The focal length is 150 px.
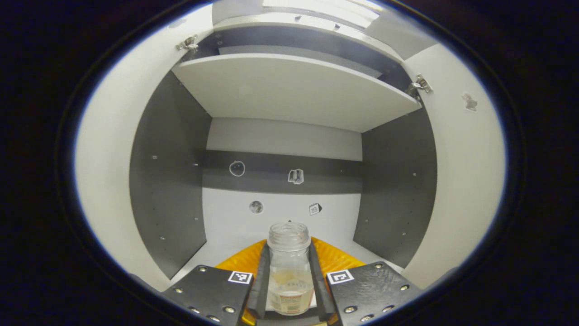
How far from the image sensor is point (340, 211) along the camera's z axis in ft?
1.448

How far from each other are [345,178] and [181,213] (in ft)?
1.579

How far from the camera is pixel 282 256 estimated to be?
10.1cm

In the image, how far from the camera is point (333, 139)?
455mm

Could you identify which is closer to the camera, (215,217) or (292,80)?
(292,80)

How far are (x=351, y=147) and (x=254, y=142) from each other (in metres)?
0.320

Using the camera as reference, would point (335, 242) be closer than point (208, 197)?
No

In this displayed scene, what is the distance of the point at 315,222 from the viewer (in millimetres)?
424

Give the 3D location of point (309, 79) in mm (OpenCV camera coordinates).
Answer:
(37, -177, 216)

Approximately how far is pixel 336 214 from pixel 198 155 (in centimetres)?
47.0

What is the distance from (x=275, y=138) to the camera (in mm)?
424

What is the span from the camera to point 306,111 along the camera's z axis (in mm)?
352

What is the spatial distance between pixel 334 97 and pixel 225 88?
0.767 ft

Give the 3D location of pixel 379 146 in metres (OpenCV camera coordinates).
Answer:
(0.277, -0.068, 0.378)

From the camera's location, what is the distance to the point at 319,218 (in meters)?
0.427

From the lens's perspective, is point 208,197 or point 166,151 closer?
point 166,151

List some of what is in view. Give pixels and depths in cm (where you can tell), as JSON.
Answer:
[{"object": "white cabinet shelf", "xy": [213, 249], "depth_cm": 33.3}, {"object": "clear glass bottle", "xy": [290, 269]}]

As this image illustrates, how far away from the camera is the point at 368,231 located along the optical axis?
14.79 inches
